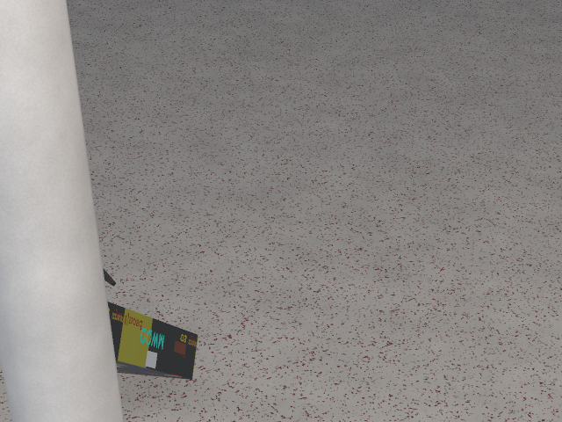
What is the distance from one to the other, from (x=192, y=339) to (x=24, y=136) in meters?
0.518

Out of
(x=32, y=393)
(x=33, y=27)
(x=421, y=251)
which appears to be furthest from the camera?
(x=421, y=251)

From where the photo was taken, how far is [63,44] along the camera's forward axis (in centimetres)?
37.9

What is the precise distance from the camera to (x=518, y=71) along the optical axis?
1677 mm

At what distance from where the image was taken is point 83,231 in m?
0.406

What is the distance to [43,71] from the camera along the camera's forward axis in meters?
0.373

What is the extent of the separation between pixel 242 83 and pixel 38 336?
1188 millimetres

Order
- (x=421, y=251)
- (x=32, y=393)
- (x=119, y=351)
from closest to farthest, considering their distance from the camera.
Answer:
(x=32, y=393)
(x=119, y=351)
(x=421, y=251)

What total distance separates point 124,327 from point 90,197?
0.358 metres

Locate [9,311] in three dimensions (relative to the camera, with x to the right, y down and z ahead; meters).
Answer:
(-0.107, 0.040, 0.409)

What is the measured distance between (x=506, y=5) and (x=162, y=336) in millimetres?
1407

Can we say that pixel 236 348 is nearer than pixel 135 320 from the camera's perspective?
No

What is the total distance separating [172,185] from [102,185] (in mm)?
84

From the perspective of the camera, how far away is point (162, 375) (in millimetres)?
871

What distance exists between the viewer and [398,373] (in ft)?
3.059

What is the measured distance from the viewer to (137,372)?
0.862 meters

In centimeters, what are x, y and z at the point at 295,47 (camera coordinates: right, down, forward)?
(2.4, -27.3, 173.6)

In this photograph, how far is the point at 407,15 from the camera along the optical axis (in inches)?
76.12

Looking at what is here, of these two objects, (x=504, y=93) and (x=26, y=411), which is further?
(x=504, y=93)

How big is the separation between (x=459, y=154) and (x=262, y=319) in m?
0.485

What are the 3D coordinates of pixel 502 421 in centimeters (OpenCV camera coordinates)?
(18.8, 17.8, 87.7)

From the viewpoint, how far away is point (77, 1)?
192.4 centimetres
